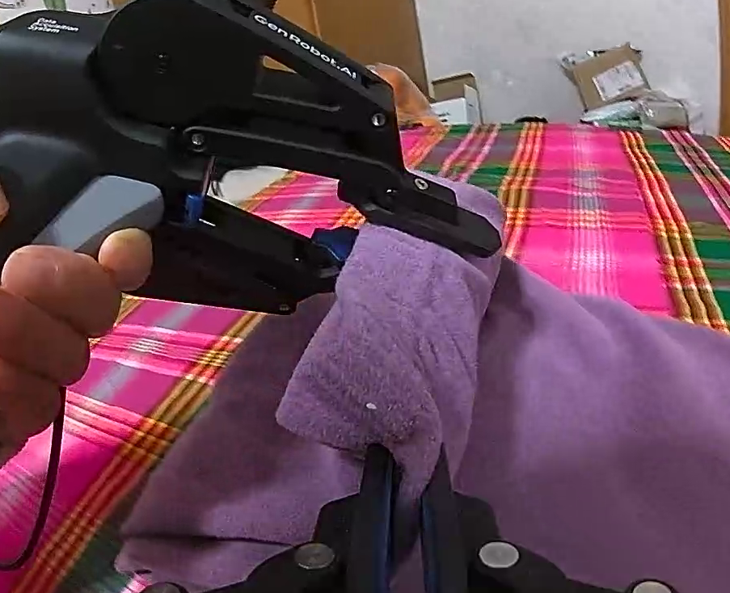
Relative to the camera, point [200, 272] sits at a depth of 18.0 cm.
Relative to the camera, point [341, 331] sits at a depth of 13.5 cm.
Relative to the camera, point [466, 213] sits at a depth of 18.3 cm.
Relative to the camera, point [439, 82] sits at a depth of 152.8 cm.
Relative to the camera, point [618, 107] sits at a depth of 110.6 cm.
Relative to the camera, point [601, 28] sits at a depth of 117.8 cm.
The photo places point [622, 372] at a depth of 18.9 cm.
